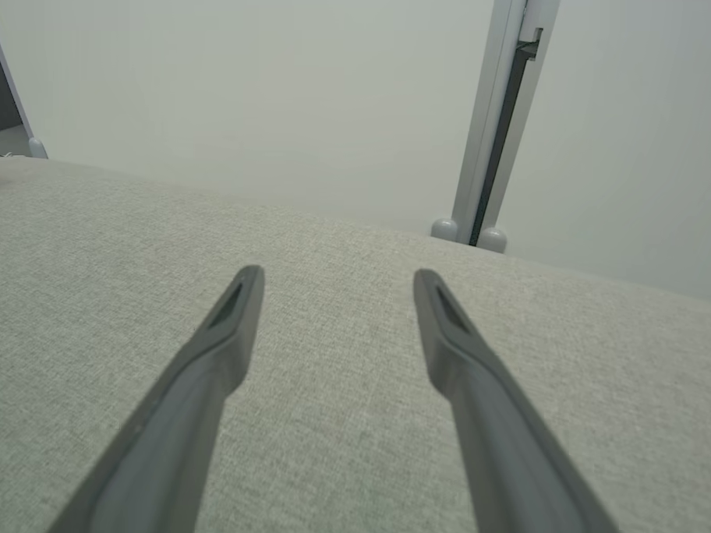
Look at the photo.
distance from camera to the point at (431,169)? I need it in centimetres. Approximately 55.4 cm.
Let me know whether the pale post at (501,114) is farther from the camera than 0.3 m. yep
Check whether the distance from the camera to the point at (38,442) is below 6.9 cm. nope
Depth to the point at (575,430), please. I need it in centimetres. I'd estimate 16.2 cm.
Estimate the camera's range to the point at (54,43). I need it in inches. About 27.0 in from the camera.
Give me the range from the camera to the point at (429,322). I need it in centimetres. 9.0 cm, roughly.
